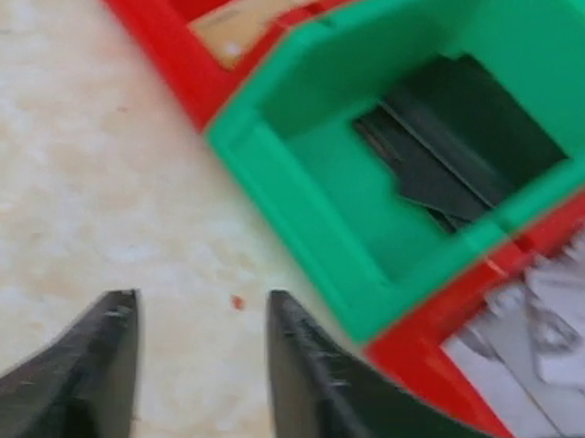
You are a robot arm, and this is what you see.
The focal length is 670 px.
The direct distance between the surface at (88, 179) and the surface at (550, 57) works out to 23.8 cm.
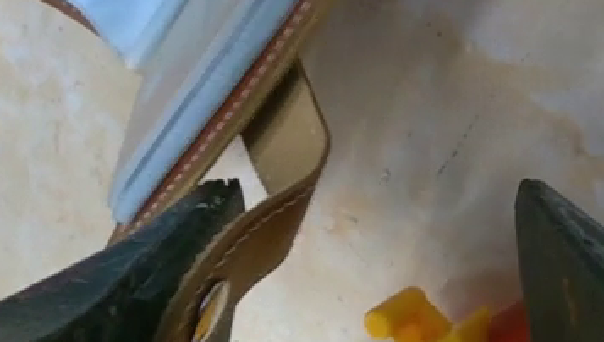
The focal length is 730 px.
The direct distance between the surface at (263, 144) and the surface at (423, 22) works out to 5.1 cm.
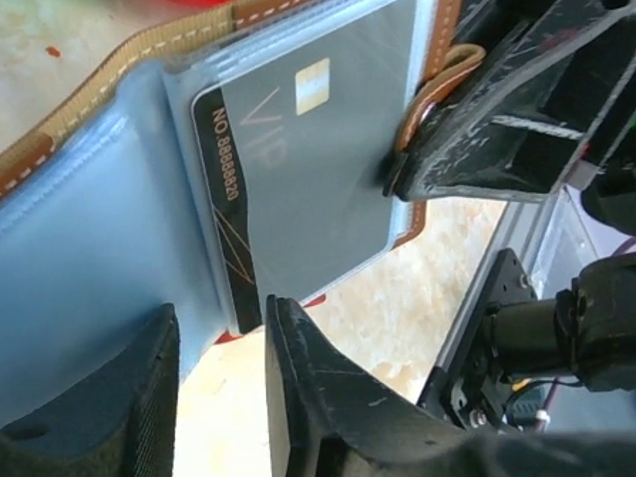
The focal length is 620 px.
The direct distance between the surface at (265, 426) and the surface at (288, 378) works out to 24.4 cm.
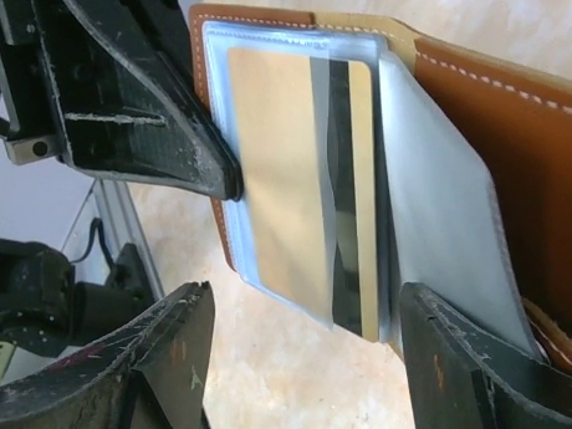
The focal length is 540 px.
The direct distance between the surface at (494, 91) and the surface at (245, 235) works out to 11.1 cm.
